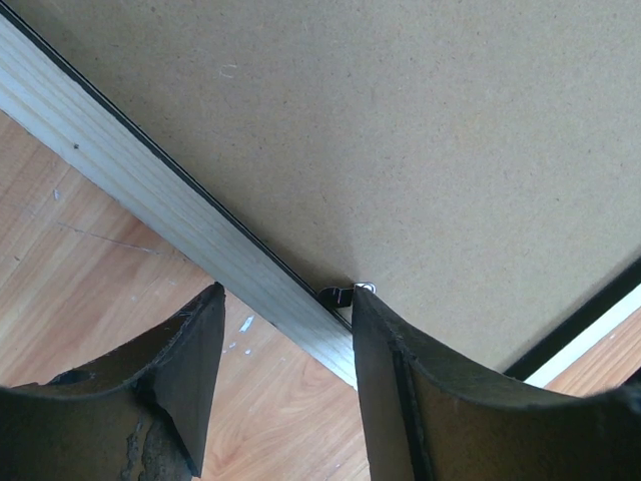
Which is further off, the point at (x=480, y=60) or the point at (x=608, y=109)? Return JSON. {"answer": "point at (x=608, y=109)"}
From where this photo was taken, how far away is the point at (x=516, y=367), in mm? Return JSON. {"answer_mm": 206}
Who's closer to the camera, the point at (x=266, y=63) or the point at (x=507, y=347)? Return JSON. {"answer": "point at (x=266, y=63)"}
I want to know how far the point at (x=104, y=300) is from the camera. In mm, please. Return JSON. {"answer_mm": 151}
Kindly provide the distance between the point at (x=480, y=60) and the point at (x=104, y=300). In mm, please. Return JSON. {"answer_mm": 151}
Quick one: depth of the point at (x=358, y=189), in mm? Return JSON. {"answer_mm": 148}
